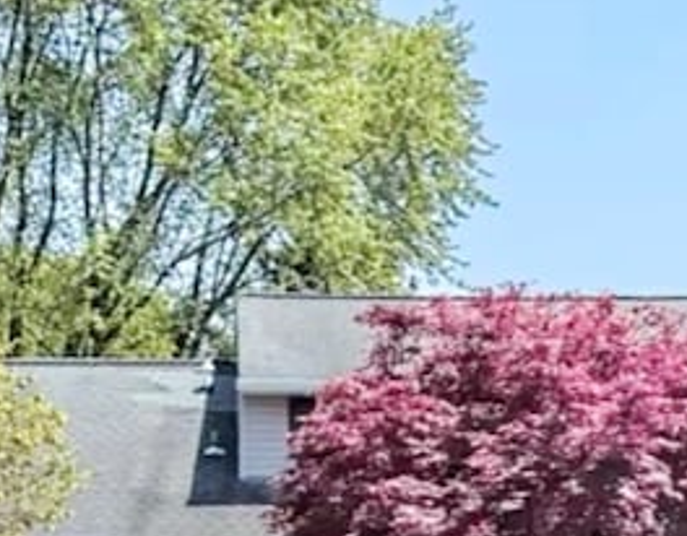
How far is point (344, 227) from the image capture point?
33.5 meters

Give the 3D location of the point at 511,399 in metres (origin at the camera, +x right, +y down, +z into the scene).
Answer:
(1.65, 1.29, 17.78)

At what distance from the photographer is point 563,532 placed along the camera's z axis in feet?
55.8

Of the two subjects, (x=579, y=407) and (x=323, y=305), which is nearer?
(x=579, y=407)

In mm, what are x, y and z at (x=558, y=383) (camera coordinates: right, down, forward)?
(2068, 1115, 17436)

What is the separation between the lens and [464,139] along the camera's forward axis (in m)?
37.1

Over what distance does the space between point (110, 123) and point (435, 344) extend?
16.4 meters

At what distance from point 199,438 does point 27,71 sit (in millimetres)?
11088

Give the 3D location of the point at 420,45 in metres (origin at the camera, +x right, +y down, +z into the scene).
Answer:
(1.55, -4.49, 36.69)

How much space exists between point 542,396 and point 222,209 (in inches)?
680

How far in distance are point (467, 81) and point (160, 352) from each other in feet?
28.3

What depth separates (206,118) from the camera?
3435 centimetres

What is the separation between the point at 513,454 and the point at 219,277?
1881 centimetres

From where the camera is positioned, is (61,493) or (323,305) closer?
(61,493)

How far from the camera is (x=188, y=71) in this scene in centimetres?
3440

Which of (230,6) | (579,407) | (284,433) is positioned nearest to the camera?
(579,407)

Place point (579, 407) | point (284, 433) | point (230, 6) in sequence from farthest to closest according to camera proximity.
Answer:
point (230, 6) > point (284, 433) > point (579, 407)

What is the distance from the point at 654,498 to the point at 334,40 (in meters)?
20.2

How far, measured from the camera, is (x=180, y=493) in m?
23.7

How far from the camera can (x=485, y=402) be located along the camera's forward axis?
1814cm

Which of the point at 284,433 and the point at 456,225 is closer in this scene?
the point at 284,433

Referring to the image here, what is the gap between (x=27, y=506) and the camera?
749 inches

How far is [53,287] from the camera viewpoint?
3392 centimetres
